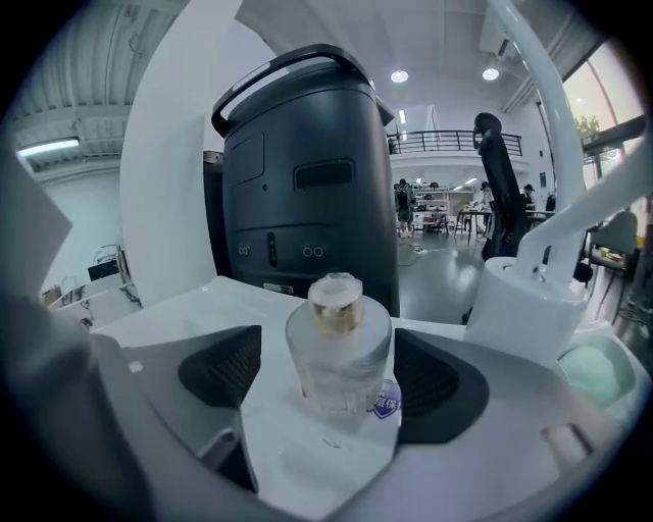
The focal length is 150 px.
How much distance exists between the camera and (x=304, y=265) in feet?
1.154

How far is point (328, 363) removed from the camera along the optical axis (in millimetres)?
65

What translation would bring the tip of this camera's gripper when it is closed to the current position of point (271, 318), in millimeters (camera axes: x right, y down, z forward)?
(-66, 28, 82)

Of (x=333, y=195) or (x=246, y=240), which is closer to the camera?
(x=333, y=195)

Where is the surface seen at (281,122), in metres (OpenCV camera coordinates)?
(-0.111, -0.324, 0.293)

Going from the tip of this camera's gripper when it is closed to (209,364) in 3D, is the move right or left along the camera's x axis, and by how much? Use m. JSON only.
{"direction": "left", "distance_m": 0.037}

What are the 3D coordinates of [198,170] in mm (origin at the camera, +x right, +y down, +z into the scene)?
(-390, -262, 348)

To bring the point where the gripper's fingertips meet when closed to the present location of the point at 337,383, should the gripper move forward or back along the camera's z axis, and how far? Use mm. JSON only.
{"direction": "back", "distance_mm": 38}

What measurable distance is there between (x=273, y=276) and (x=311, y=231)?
0.166 metres

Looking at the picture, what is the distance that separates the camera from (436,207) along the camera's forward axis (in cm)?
398.8

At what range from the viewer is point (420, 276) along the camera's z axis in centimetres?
160.9

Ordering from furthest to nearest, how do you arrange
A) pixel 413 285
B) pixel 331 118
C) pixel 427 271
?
pixel 427 271, pixel 413 285, pixel 331 118

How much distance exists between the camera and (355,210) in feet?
0.973

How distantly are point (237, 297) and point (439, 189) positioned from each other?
5.437 meters

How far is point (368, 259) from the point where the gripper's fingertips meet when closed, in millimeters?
236

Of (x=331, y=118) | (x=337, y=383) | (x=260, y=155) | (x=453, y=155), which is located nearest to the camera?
(x=337, y=383)

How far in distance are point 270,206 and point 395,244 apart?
312 millimetres

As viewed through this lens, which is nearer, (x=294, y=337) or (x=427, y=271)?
(x=294, y=337)

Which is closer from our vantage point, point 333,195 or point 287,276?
point 333,195

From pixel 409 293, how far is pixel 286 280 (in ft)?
4.456

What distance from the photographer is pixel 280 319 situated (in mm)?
185

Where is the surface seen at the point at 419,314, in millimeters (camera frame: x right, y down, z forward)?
(720, 448, 1056)

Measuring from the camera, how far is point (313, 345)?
7.2 centimetres

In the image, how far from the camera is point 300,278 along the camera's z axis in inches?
14.31

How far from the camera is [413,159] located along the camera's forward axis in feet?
12.822

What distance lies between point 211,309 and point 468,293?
1.803 metres

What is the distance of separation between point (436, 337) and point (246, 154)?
0.509 m
